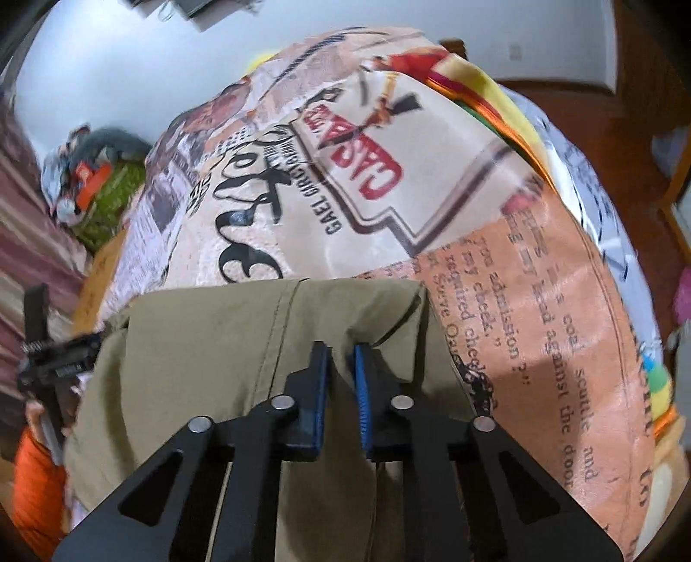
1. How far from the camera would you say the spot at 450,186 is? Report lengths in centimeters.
14.8 centimeters
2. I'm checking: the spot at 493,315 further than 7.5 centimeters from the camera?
yes
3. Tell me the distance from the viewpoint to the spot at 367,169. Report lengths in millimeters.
195 millimeters
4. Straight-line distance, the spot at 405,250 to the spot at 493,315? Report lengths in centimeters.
7.1 centimeters
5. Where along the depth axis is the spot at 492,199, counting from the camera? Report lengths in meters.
0.128 meters
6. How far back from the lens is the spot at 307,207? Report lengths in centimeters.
20.6 centimeters
